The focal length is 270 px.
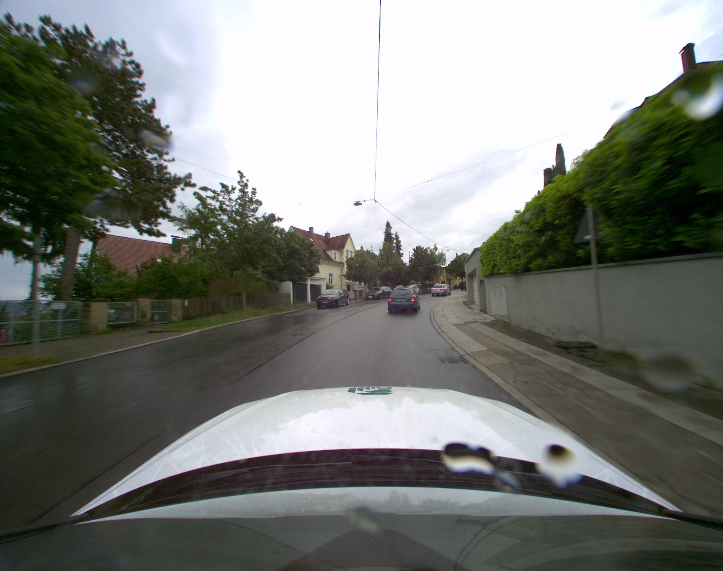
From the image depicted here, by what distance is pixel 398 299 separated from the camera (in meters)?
15.0

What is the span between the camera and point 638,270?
4.35m

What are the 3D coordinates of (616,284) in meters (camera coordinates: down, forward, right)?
(0.01, 4.77, 4.42)

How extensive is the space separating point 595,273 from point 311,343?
258 inches

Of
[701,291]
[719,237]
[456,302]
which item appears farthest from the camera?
[456,302]

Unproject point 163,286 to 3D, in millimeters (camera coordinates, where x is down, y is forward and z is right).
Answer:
(139, 14884, -11162)

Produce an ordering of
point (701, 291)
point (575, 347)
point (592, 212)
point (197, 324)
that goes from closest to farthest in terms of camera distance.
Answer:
1. point (701, 291)
2. point (592, 212)
3. point (575, 347)
4. point (197, 324)

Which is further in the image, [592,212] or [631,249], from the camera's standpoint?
[592,212]

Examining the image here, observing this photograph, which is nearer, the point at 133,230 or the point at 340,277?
the point at 133,230

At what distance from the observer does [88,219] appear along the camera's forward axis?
762 centimetres

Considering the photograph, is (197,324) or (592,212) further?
(197,324)

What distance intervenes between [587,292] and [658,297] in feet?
4.71

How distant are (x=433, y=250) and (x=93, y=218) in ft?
206

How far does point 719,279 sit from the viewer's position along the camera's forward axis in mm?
3319

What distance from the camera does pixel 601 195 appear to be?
4459 millimetres

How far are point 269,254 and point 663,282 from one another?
53.8ft

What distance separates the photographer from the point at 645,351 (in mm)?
4313

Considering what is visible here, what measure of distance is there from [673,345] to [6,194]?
12773 mm

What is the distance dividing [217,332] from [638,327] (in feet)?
38.6

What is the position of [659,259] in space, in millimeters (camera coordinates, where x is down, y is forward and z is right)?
(-356, 3973, 4305)

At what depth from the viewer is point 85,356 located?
697 centimetres

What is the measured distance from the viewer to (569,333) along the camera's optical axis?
611 centimetres

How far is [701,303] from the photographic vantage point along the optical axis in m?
3.52
